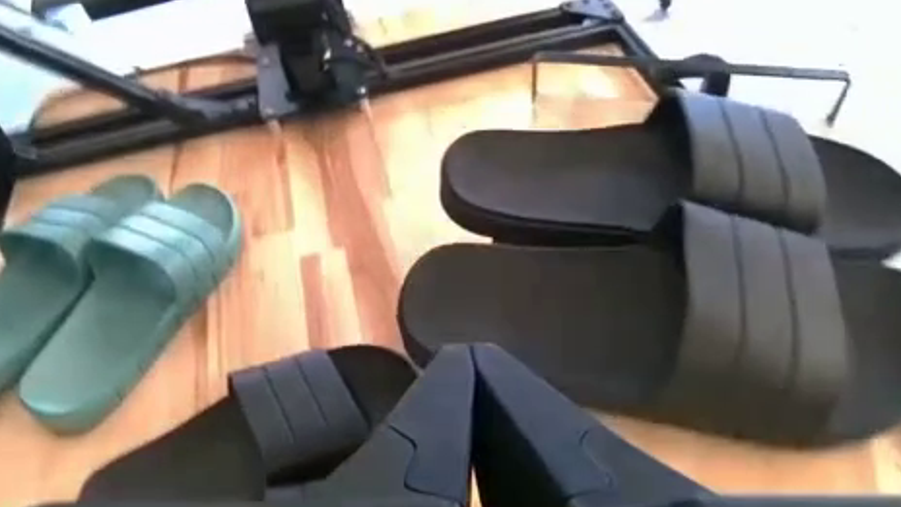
**Question:** If a scanner read the photo column by column starting from the left, which would it reach first: the black slide located at (544,189) or the green slide located at (160,261)?
**Answer:** the green slide

**Question:** In a horizontally flipped copy of this photo, which side would the black slide located at (544,189) be on compared with the green slide located at (160,261), right or left?
**Answer:** left

